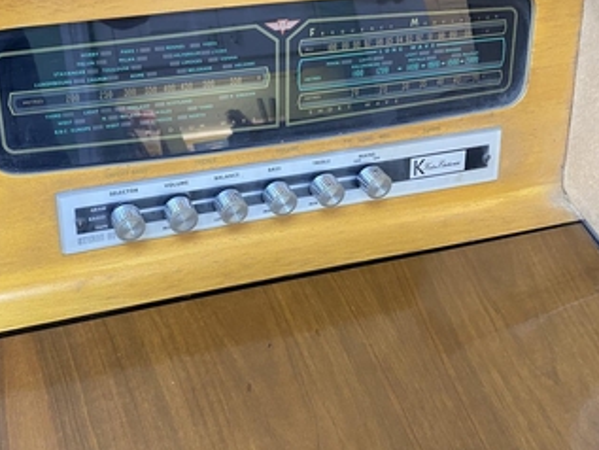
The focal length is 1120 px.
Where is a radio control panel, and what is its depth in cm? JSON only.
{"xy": [273, 190], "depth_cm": 70.4}
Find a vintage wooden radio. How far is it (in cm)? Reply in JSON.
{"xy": [218, 87], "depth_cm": 67.9}
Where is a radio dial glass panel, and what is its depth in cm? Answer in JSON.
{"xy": [246, 74], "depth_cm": 68.0}
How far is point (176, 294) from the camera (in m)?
0.710
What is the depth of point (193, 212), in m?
0.684
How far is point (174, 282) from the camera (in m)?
0.707
